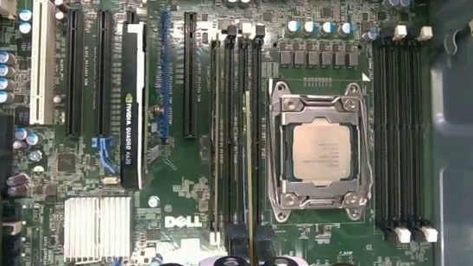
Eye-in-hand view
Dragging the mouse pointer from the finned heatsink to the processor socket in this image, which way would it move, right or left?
right
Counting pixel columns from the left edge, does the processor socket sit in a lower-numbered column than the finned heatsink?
no
